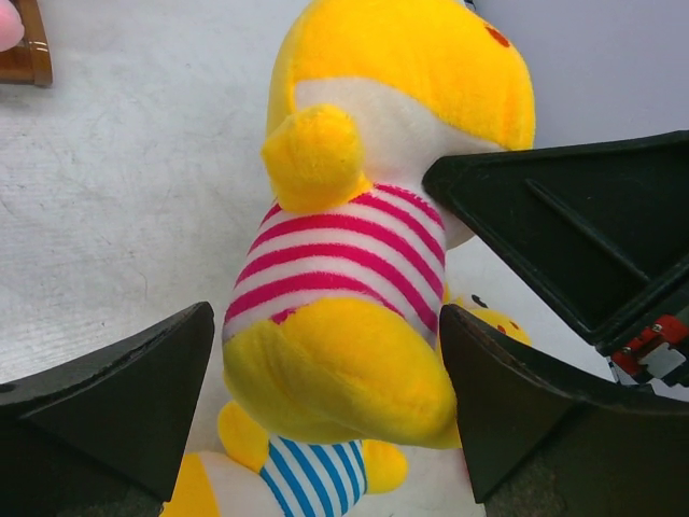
Along the tool's pointing axis, how far past the tip is the toy at x=385, y=86 (metres)? Format: JSON Answer: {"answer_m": 0.044}
I need to line up with the toy at x=385, y=86. How far sideways (metres)? Format: JSON Count right as positive. Answer: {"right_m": 0.018}
